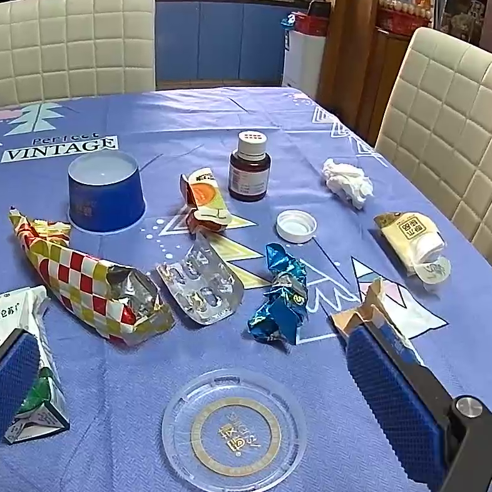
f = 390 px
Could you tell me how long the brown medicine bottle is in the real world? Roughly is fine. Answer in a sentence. Physically, the brown medicine bottle is about 3 inches in length.
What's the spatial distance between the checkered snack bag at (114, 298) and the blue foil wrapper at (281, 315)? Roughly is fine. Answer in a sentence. The distance from the checkered snack bag at (114, 298) to the blue foil wrapper at (281, 315) is 5 inches.
